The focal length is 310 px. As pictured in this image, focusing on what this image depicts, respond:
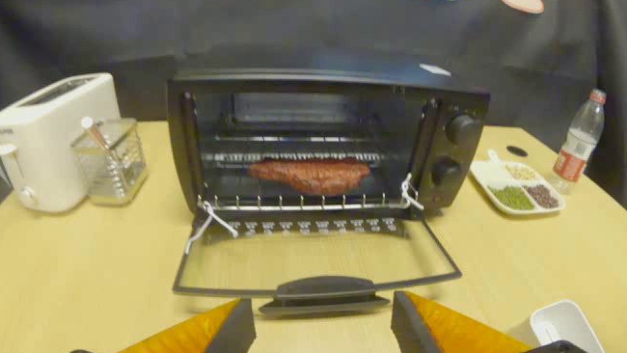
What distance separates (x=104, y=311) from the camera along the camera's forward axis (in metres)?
0.245

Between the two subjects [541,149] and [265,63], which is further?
[541,149]

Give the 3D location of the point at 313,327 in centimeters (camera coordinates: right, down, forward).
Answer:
(0.1, 16.3, 26.1)

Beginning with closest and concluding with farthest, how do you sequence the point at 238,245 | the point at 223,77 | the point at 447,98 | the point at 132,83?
the point at 223,77, the point at 447,98, the point at 238,245, the point at 132,83

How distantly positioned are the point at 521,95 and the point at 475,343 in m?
0.926

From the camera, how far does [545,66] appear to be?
2.282 ft

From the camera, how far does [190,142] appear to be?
328mm

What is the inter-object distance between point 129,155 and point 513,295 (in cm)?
57.3

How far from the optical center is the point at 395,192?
396mm

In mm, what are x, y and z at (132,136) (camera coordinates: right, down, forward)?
(-281, -67, 417)

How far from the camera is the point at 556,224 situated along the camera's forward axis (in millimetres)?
388

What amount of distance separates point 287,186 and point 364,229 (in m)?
0.117

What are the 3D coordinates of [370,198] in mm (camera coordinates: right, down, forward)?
(73, 32, 386)

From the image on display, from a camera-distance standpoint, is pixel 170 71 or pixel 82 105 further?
pixel 170 71

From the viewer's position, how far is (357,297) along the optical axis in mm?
268

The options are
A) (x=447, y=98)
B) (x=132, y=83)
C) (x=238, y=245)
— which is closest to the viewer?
(x=447, y=98)

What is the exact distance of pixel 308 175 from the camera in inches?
13.59

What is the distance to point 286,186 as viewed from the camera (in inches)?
14.56

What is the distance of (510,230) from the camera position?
0.384 m

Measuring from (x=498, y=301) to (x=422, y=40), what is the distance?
0.658 metres

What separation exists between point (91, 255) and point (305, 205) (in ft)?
0.963

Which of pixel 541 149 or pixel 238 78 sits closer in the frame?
pixel 238 78

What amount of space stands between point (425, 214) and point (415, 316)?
325mm
